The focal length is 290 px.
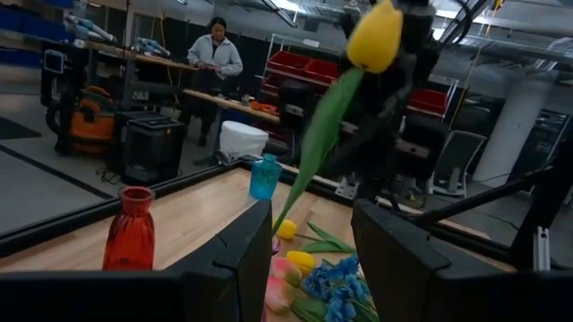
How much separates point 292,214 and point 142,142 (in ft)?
6.79

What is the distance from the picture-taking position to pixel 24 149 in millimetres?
2434

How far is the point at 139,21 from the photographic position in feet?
14.89

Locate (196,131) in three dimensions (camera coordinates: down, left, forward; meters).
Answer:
(-0.449, 1.265, 3.992)

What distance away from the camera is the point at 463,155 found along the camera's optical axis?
110.74 inches

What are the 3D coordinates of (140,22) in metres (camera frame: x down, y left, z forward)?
(-2.235, 2.350, 4.553)

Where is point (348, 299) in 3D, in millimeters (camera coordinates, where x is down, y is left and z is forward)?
(155, -69, 330)

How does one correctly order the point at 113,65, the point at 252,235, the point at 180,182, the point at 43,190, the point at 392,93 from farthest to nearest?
the point at 113,65 → the point at 43,190 → the point at 180,182 → the point at 392,93 → the point at 252,235

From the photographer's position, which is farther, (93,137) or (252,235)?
(93,137)

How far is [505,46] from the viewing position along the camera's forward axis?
3.74 metres

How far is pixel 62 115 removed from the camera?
255.7 cm

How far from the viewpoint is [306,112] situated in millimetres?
321

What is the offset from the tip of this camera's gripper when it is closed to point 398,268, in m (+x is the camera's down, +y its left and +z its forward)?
(0.007, -0.017, -0.038)

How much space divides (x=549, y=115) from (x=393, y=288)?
5539 mm

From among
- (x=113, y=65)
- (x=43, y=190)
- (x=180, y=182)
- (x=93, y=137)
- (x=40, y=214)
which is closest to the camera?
(x=180, y=182)

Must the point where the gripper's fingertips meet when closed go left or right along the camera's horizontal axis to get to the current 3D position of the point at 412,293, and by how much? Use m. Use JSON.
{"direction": "right", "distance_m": 0.018}

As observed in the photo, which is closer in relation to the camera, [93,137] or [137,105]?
[93,137]

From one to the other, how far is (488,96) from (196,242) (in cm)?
507.5

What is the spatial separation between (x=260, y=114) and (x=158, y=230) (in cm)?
269.7

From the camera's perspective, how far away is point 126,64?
312.3 cm

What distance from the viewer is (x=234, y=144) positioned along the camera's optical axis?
270.2cm

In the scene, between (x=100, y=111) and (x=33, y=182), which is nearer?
(x=33, y=182)

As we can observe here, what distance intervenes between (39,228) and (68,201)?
1.93 m

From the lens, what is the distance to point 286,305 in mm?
339

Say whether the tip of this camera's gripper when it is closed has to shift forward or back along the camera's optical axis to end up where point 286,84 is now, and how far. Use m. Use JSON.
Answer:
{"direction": "forward", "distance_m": 0.228}

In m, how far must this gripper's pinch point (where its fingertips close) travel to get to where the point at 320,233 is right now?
0.47

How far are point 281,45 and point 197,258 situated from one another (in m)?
5.02
